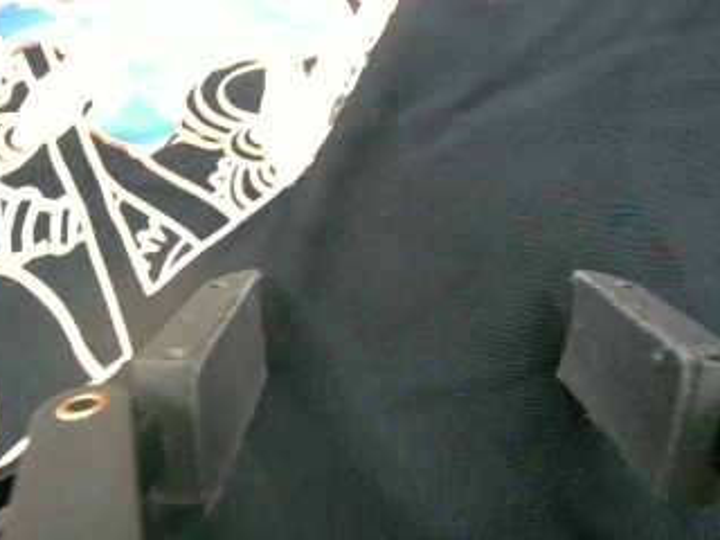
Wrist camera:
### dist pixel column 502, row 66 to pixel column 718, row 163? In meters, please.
approximately 0.054 m

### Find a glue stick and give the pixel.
I can't answer that: there isn't a glue stick in the photo.

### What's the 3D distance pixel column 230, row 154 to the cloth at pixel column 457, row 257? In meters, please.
approximately 0.057 m

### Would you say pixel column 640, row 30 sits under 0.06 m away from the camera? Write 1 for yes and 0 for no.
0

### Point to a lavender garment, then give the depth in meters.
I can't tell, because I don't see any lavender garment.

